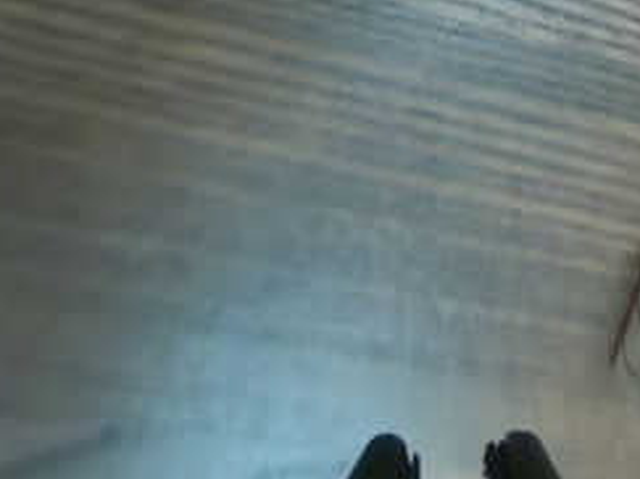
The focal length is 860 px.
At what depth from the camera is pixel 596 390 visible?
0.588 feet

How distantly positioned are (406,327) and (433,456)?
3.2 cm

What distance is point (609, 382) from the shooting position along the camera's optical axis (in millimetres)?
179

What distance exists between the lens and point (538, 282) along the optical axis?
169 mm

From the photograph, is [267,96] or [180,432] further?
[180,432]

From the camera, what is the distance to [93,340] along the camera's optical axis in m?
0.169

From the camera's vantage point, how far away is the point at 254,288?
16.6 cm

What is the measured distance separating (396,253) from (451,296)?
15 millimetres

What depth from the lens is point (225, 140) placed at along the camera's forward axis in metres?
0.155

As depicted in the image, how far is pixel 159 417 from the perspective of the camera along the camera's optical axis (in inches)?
6.92

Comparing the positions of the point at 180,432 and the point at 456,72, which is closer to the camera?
the point at 456,72

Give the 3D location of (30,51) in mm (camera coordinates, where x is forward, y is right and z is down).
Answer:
(148, -47, -32)

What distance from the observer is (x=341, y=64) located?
15.1 centimetres

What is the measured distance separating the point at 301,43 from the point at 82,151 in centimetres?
4.2

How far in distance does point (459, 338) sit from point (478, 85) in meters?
0.052

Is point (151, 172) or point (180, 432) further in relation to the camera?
point (180, 432)

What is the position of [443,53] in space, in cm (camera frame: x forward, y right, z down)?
(15.1, 2.2, -3.3)

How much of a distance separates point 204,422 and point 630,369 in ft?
0.282

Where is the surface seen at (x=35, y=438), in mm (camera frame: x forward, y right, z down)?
(176, -53, 38)

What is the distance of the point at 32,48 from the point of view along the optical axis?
5.82 inches

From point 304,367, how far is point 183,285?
29 mm
